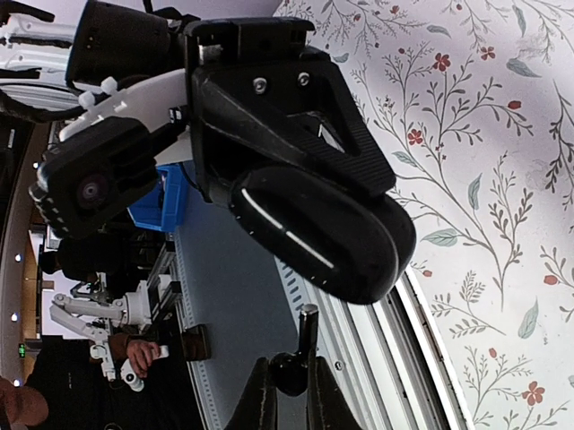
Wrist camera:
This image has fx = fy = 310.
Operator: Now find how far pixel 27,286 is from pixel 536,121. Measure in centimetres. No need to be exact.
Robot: Roughly 429 centimetres.
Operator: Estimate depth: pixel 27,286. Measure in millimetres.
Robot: Roughly 2690 millimetres.
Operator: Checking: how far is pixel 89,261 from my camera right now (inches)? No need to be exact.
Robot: Roughly 90 inches.
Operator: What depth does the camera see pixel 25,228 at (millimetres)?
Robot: Roughly 2772 millimetres.
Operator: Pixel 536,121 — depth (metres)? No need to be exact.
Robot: Roughly 0.17 metres.
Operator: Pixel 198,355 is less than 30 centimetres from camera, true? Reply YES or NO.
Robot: NO.
